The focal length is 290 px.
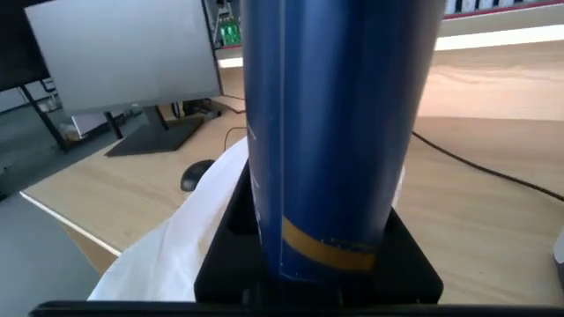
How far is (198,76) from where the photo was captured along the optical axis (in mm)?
648

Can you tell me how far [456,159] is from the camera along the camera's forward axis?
0.434 meters

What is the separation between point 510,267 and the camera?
276 millimetres

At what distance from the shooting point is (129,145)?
2.522 feet

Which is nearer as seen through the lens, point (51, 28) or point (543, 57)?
point (543, 57)

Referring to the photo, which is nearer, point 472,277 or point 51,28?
point 472,277

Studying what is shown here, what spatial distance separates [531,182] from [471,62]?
21.5 centimetres

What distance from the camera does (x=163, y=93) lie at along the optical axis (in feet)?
2.272

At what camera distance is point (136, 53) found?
26.60 inches

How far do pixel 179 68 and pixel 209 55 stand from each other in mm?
83

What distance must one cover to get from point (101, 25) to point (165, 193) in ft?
1.481

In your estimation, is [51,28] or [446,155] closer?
[446,155]

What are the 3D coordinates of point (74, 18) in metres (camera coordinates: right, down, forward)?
(-0.499, -0.342, 0.691)

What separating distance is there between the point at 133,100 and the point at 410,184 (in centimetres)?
67.3

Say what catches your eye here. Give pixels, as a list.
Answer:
- tube [335,114]

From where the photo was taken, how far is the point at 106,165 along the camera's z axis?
0.704m

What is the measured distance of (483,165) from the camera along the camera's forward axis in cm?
40.7

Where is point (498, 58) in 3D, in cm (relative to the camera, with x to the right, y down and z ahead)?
(33.8, -15.6, 44.3)
